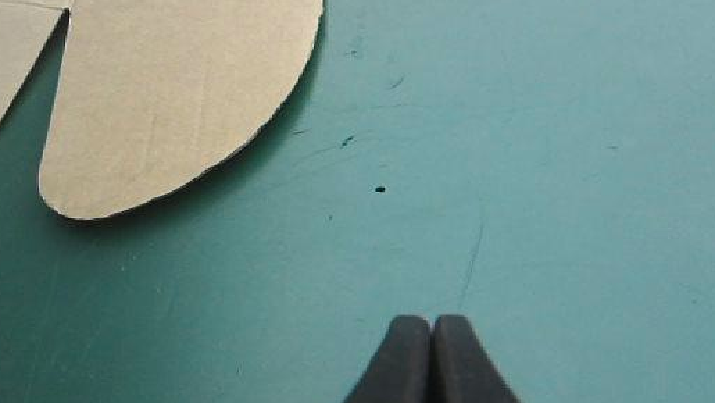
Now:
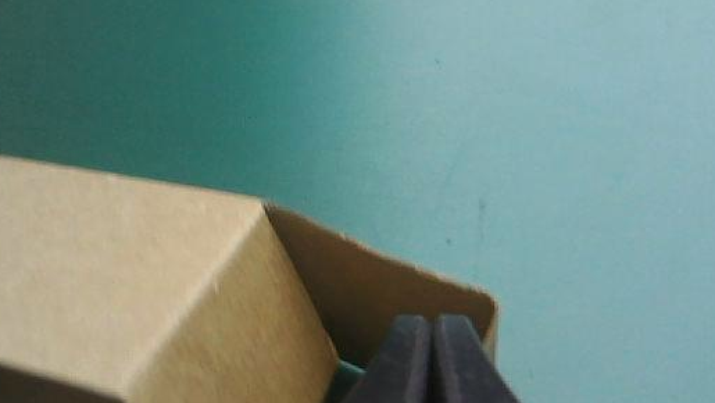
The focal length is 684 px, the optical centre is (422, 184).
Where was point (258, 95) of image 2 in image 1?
out of view
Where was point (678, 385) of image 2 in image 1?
out of view
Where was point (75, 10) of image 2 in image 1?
out of view
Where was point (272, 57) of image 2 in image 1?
out of view
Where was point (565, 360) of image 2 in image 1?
out of view
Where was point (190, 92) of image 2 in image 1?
out of view
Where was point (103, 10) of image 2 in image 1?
out of view
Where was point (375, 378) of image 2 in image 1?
on the gripper
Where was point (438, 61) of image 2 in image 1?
out of view
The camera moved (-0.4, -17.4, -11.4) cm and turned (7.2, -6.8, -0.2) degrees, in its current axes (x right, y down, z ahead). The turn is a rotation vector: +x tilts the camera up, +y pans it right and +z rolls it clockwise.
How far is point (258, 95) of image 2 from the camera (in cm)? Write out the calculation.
In image 1: out of view, so can't triangulate
Depth by eye ≈ 55.9 cm
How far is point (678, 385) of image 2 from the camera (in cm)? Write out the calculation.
In image 1: out of view, so can't triangulate
Depth by eye ≈ 41.4 cm
